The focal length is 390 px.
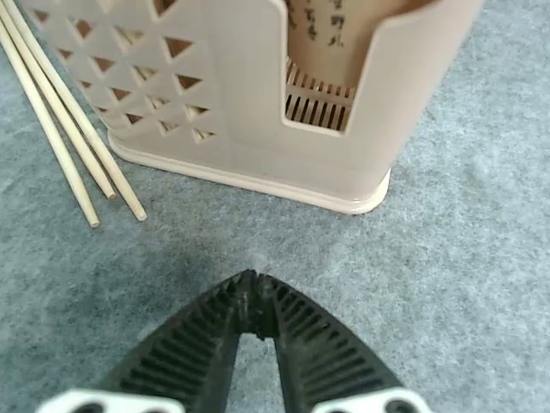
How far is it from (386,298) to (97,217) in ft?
0.447

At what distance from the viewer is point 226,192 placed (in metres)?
0.190

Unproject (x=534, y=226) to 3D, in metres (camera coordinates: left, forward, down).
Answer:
(-0.124, 0.184, 0.009)

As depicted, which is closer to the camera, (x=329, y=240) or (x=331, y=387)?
(x=331, y=387)

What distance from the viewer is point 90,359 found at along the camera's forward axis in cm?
15.6

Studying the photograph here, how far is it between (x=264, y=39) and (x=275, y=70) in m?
0.011

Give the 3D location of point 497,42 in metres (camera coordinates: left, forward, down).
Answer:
(-0.139, 0.240, -0.102)

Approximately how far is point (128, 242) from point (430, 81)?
140 millimetres

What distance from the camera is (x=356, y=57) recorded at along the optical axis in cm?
11.2

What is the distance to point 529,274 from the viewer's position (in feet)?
0.567

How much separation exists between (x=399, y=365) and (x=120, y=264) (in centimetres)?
12.6

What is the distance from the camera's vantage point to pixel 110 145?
0.198 m

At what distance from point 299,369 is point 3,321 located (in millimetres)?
139

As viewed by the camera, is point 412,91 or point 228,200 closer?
point 412,91

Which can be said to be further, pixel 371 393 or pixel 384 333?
pixel 384 333

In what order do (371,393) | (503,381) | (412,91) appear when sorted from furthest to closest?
(503,381)
(412,91)
(371,393)

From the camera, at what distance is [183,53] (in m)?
0.123

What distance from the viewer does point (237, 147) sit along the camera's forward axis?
6.48 inches

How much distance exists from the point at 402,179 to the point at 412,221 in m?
0.023

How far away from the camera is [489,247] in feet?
0.586

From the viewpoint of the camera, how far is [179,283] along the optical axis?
0.170 meters

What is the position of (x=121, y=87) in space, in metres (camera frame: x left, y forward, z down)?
(0.058, 0.149, -0.045)

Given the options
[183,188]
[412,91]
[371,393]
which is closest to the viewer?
[371,393]
